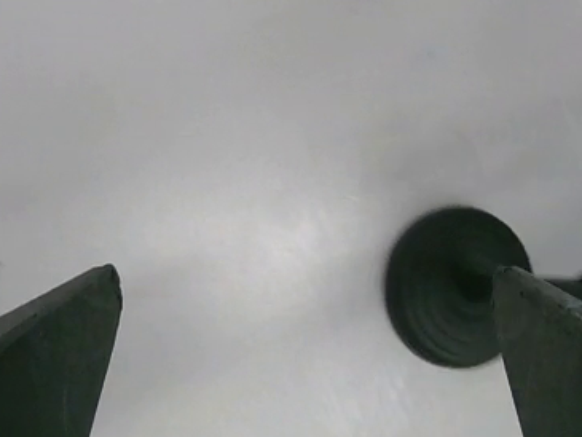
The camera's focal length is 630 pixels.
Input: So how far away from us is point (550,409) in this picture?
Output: Around 0.112 metres.
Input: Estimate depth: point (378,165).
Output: Around 0.428 metres.
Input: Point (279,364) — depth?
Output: Around 0.401 metres.
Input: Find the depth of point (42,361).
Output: Around 0.109 metres.
